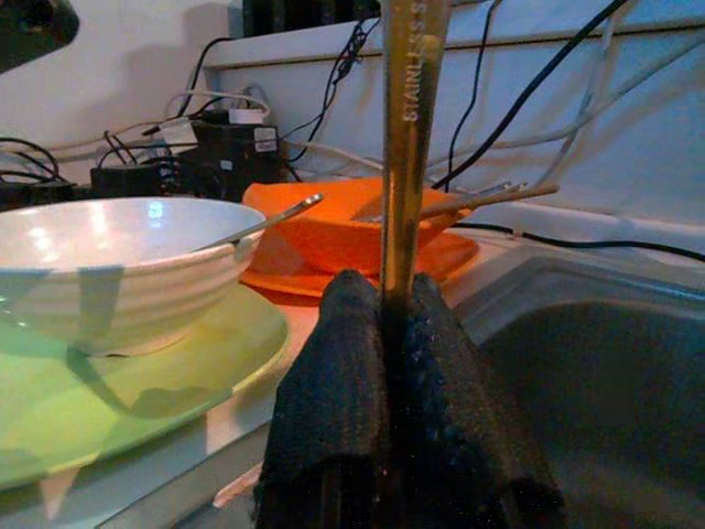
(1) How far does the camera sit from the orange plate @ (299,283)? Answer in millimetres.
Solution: 324 mm.
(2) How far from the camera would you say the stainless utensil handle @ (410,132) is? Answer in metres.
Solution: 0.069 m.
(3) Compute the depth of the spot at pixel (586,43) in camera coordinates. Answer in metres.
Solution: 0.390 m.
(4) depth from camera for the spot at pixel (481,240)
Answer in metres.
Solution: 0.459 m.
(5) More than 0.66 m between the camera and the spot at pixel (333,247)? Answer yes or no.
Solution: No.
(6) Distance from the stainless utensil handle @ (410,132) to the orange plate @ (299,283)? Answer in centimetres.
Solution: 26.2 cm.
